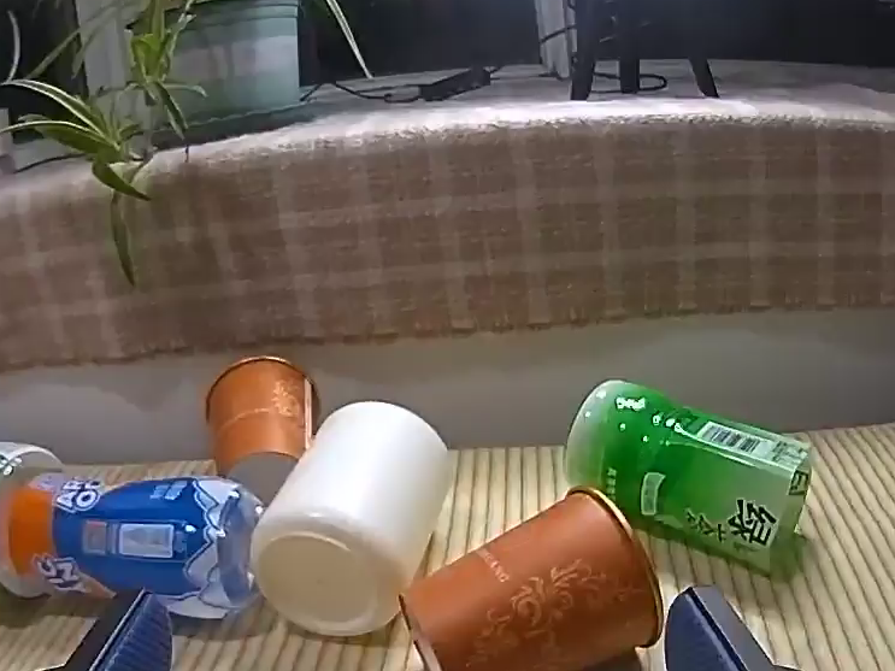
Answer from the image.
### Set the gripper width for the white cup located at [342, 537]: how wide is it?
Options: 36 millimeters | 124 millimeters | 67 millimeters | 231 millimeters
67 millimeters

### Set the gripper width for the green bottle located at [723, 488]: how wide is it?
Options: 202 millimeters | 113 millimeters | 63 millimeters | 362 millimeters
63 millimeters

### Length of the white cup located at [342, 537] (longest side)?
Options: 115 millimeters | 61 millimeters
115 millimeters

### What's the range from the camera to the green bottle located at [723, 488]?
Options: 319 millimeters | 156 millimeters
319 millimeters

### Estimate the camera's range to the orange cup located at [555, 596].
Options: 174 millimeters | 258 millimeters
258 millimeters

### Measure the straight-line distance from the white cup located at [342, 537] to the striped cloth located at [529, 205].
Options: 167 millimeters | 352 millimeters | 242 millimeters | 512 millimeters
242 millimeters

